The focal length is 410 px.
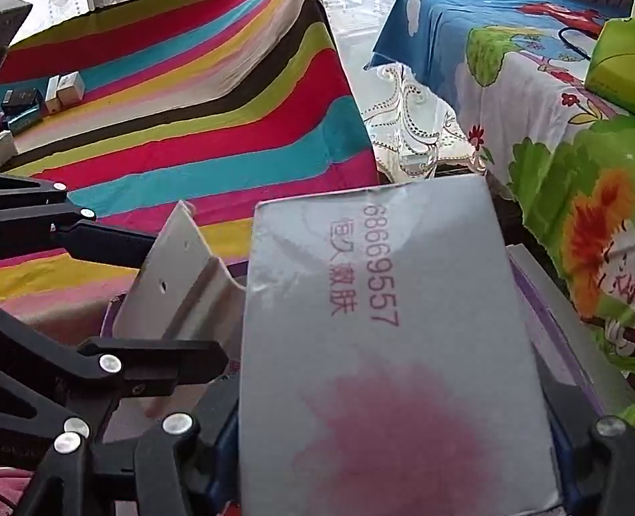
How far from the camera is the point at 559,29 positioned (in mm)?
419

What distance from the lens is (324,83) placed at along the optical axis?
39.7cm

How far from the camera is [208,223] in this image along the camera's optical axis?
35.3 cm

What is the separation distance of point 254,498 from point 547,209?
35.3 centimetres

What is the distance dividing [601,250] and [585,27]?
16.56 inches

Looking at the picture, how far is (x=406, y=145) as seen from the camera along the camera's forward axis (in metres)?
0.88

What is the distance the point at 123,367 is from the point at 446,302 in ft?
0.32

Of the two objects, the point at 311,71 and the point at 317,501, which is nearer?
the point at 317,501

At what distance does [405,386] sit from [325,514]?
0.03 metres

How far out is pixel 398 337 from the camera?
84 millimetres

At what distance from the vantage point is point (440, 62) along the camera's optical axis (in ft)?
1.61

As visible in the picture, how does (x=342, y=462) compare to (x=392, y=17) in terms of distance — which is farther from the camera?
(x=392, y=17)

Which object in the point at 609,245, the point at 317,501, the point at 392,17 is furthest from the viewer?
the point at 392,17

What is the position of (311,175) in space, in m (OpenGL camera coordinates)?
(-0.006, 0.077, -0.382)

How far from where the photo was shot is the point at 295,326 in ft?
0.30

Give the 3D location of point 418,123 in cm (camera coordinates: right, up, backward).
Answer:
(21.0, 28.7, -82.6)

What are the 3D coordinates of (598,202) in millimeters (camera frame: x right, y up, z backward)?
(215, 41, -262)

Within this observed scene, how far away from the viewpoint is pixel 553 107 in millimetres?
291

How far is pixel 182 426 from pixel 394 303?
0.06 meters

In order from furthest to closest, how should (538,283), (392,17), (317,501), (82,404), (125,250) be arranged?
(392,17) → (538,283) → (125,250) → (82,404) → (317,501)

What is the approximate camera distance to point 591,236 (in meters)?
0.28

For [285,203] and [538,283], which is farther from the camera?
[538,283]

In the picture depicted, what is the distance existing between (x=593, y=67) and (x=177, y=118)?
48.4 cm
